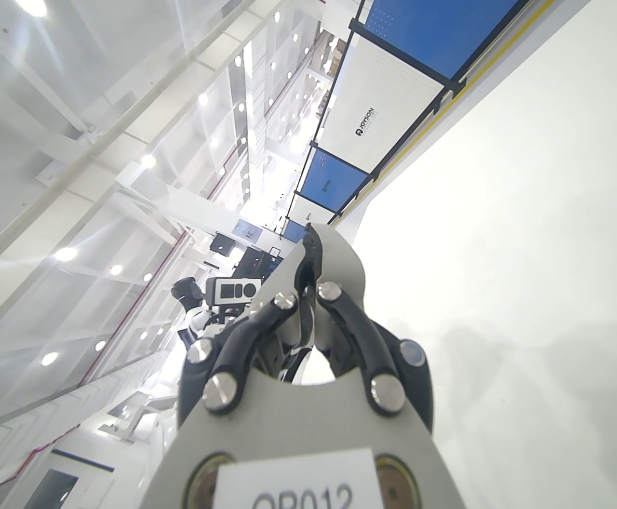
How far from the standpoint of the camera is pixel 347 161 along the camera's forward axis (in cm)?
299.3

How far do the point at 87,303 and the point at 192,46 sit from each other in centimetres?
809.4

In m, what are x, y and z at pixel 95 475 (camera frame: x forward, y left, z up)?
(5.308, 5.566, -5.945)

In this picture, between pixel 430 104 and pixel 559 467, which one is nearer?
pixel 559 467

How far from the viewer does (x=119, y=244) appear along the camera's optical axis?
6.51m

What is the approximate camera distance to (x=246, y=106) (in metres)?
7.83

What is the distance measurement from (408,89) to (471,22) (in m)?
0.56

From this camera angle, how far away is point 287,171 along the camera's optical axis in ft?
27.70

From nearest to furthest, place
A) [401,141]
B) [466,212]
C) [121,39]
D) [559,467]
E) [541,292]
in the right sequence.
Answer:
1. [559,467]
2. [541,292]
3. [466,212]
4. [401,141]
5. [121,39]

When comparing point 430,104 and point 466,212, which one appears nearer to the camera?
point 466,212

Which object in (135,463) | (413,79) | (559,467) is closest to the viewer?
(559,467)

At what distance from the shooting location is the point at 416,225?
0.38 metres

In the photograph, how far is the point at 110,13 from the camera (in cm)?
452.5

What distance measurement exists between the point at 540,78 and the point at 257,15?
9.34 meters

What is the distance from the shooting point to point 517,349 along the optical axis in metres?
0.17

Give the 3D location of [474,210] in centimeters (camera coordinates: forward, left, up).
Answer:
(27.2, -20.2, 4.0)

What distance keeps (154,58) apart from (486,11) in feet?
24.51

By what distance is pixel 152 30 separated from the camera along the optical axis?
5.27 m

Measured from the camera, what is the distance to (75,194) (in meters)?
4.95

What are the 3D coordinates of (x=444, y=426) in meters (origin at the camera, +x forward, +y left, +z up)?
(0.188, -0.114, -0.160)

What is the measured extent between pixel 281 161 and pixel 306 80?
3.32 meters

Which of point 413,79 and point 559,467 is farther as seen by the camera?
point 413,79

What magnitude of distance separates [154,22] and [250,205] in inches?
206.95
